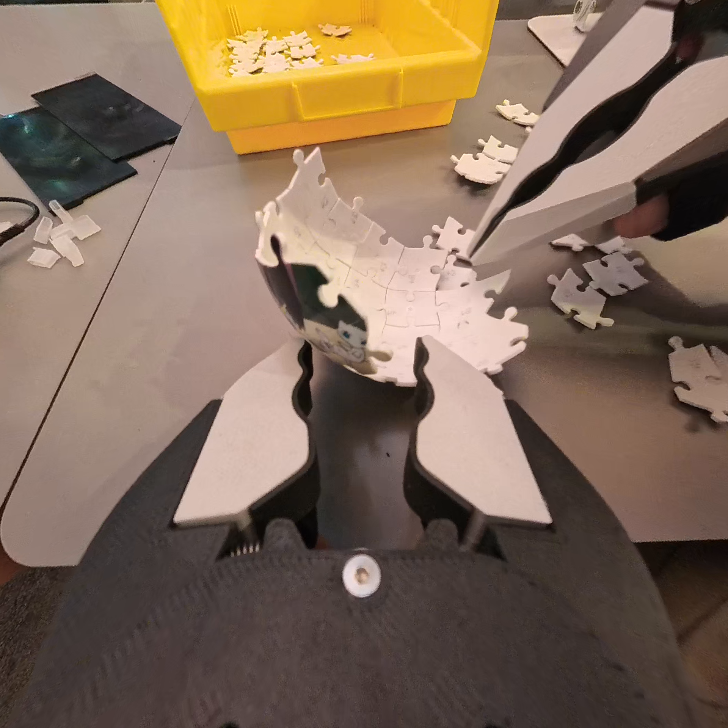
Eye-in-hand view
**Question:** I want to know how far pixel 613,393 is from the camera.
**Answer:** around 15.1cm

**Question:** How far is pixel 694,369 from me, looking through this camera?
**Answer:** around 15.3cm

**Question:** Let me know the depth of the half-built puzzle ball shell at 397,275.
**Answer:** around 17.3cm

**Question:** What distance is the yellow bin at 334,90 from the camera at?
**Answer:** around 21.5cm

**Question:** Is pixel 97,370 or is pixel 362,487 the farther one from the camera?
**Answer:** pixel 97,370

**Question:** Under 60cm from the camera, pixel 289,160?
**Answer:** yes

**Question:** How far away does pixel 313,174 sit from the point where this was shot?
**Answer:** around 13.7cm

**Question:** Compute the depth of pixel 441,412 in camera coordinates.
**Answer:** around 8.6cm

